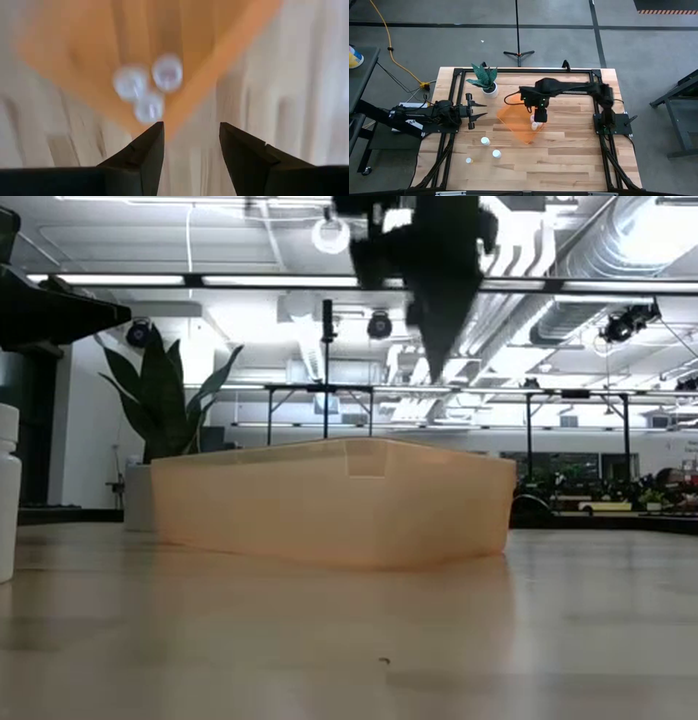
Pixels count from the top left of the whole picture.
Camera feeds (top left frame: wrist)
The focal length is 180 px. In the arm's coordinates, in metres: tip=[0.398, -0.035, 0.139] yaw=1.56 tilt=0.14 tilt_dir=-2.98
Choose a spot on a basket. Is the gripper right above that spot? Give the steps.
Basket: at (71, 38)
Going straight down, the gripper lands at: (187, 88)
Error right in the image ≈ -0.152 m
Error up in the image ≈ 0.068 m
Image right, in the arm's axes = (cos(yaw), sin(yaw)) = (cos(1.56), sin(1.56)) = (0.011, 1.000)
Image up, in the arm's axes = (-sin(yaw), cos(yaw)) = (-1.000, 0.011)
Move = error right · image right + error up · image up = -0.152 · (0.011, 1.000) + 0.068 · (-1.000, 0.011) = (-0.070, -0.151) m
New position = tip + move = (0.398, -0.035) + (-0.070, -0.151) = (0.328, -0.186) m
Distance to move = √((-0.070)² + (-0.151)²) = 0.166 m
Lined up (within 0.02 m)? 0.166 ≥ 0.02, so no
